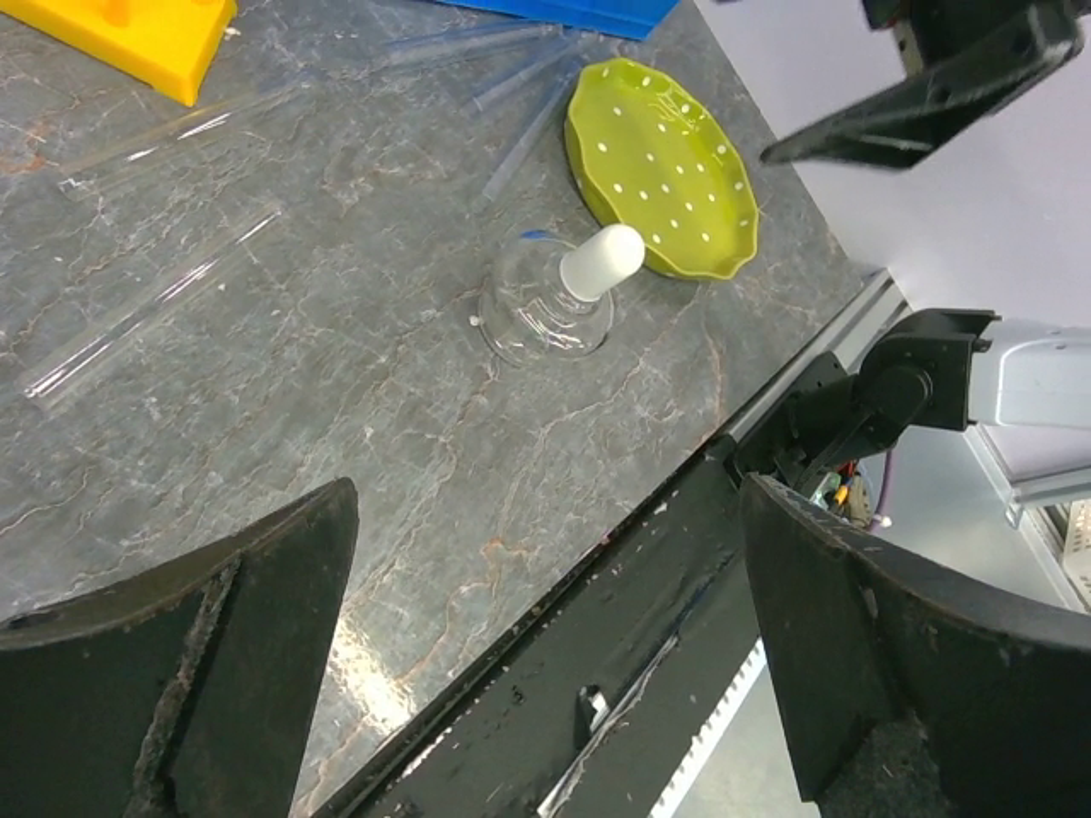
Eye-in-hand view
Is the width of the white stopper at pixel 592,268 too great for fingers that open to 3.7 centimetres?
no
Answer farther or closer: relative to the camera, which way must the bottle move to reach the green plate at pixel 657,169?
farther
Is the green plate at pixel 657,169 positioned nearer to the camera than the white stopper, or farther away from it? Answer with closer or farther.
farther
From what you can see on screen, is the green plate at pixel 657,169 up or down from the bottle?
up
